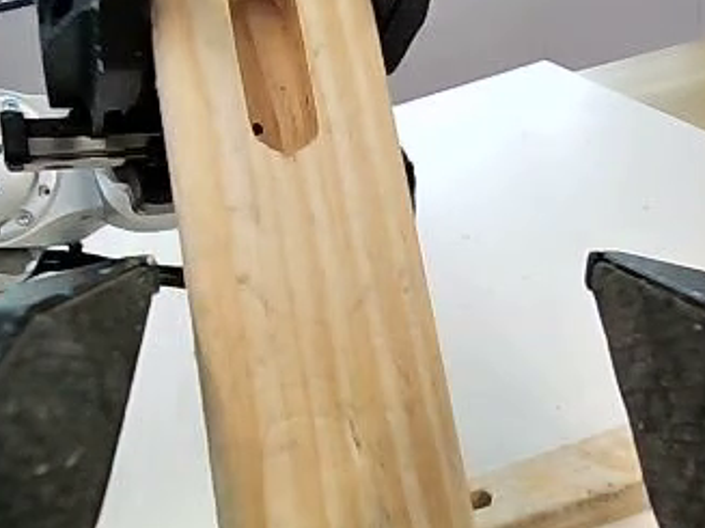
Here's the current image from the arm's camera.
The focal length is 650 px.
1. How far does the spot at (x=348, y=216) lie from the point of view of this shot?
~11.5cm.
2. Could you check if the spot at (x=354, y=457) is closer to the camera than 4cm? Return a boolean.
False
3. I'm trying to figure out if the spot at (x=550, y=511) or the spot at (x=318, y=479) is closer to the camera. Which?
The spot at (x=318, y=479).
4. farther from camera: the spot at (x=318, y=343) or the spot at (x=542, y=518)?
The spot at (x=542, y=518).
5. Say the depth of the spot at (x=376, y=149).
~11.8cm.
6. Find the distance between the spot at (x=376, y=149) and the spot at (x=348, y=216).
~1.4cm.
